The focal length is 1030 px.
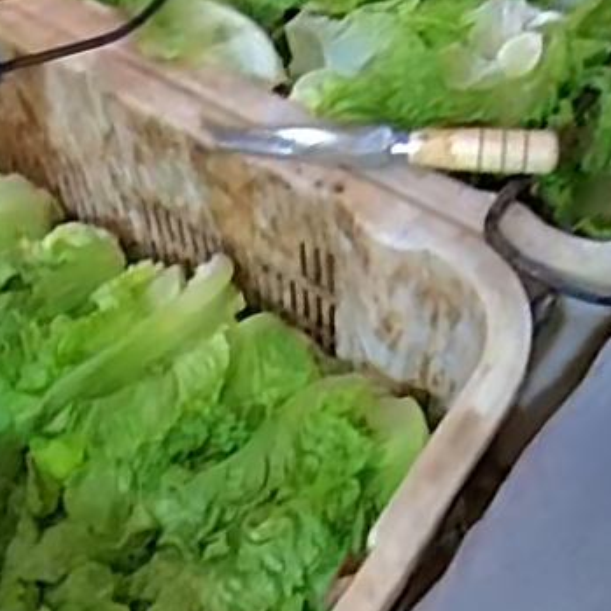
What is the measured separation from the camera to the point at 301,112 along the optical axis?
63.4 cm

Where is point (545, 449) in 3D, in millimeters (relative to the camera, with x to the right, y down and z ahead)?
(109, 65, 471)

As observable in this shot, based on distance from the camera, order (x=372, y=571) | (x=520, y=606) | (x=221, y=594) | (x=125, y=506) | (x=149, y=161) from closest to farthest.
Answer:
(x=520, y=606), (x=372, y=571), (x=221, y=594), (x=125, y=506), (x=149, y=161)

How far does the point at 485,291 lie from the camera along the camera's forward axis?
0.553m

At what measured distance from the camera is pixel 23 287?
70.3 cm

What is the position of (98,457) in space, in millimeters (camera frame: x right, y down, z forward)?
(-124, 91, 620)

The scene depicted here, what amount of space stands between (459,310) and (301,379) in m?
0.132

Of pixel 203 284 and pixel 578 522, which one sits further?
pixel 203 284

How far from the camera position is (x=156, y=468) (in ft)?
2.067

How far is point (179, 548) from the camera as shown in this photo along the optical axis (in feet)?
1.960

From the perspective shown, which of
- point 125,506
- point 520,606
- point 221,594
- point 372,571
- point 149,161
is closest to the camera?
point 520,606

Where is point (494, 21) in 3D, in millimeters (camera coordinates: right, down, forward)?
(136, -204, 743)

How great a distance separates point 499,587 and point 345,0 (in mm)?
492

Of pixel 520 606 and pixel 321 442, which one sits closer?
pixel 520 606

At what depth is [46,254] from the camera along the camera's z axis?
734 mm

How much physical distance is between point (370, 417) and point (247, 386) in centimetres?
8.5

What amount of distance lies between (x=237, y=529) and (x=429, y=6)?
0.410 m

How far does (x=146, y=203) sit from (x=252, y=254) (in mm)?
96

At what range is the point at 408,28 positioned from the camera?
758 mm

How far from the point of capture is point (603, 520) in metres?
0.433

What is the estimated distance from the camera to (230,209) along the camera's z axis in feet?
2.208

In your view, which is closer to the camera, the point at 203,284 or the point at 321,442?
the point at 321,442

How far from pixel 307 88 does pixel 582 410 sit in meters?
0.274
